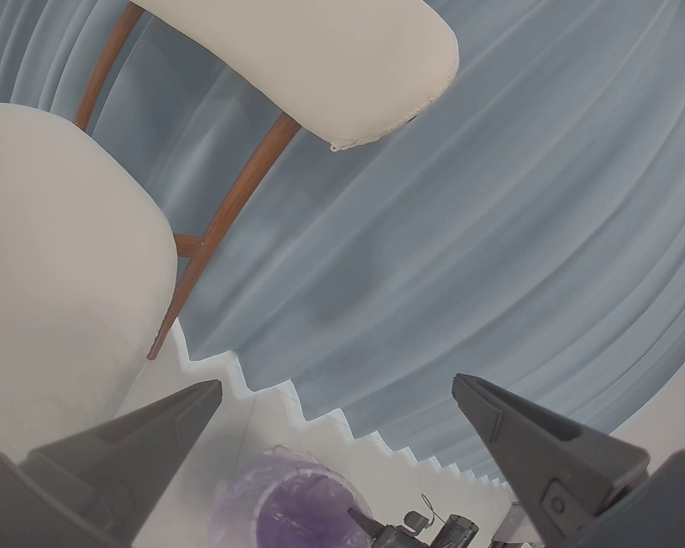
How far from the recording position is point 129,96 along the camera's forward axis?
262 millimetres

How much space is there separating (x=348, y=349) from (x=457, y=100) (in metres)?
0.600

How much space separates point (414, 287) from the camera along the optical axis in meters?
0.580

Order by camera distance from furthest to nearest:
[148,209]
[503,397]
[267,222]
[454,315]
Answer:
[454,315] → [267,222] → [148,209] → [503,397]

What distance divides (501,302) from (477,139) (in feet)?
1.051

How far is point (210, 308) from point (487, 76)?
27.03 inches

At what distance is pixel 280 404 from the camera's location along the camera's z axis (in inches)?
27.57

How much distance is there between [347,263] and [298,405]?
0.532 m

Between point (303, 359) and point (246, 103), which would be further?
point (303, 359)

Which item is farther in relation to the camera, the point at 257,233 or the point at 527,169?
the point at 257,233

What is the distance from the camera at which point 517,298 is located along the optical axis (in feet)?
1.476

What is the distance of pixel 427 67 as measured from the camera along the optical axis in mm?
128

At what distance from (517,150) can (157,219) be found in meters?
0.521

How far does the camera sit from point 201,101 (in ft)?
1.097

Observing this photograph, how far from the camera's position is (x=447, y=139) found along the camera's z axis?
38.2cm

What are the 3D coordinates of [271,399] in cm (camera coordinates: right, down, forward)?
(-20.9, 37.9, 69.1)

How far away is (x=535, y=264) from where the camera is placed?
1.422ft

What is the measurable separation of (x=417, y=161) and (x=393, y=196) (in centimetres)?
7.8

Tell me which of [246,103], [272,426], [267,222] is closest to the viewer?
[246,103]

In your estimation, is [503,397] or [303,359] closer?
[503,397]

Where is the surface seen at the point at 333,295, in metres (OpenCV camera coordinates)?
(-0.019, 0.044, 0.503)

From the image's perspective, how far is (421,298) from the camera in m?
0.569

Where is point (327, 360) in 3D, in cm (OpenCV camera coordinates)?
(-4.0, 24.4, 68.2)
